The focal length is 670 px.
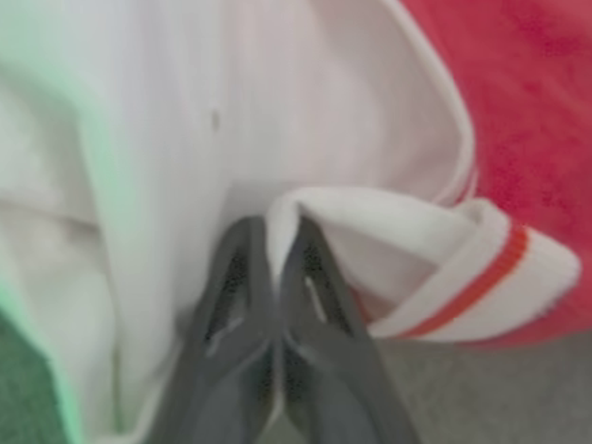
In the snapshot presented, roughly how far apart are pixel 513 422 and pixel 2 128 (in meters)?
0.112

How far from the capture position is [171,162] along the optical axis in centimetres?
9.2

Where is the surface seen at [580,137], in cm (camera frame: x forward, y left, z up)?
(14.6, -6.2, 1.8)

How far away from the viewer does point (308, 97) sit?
11.1 centimetres

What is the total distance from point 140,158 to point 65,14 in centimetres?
2.0

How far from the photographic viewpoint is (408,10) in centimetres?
11.9

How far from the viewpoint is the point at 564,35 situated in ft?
0.486

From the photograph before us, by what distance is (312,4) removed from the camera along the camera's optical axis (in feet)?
0.368

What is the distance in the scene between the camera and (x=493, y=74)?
0.444ft

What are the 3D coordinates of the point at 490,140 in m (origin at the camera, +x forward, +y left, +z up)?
(0.131, -0.038, 0.016)

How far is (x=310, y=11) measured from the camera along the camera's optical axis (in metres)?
0.112

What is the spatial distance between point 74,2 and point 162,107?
0.019m

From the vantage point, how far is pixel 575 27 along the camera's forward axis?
0.148 metres

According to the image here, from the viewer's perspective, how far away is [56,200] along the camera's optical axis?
3.28 inches

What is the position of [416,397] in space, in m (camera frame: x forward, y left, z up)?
(0.126, -0.021, -0.031)
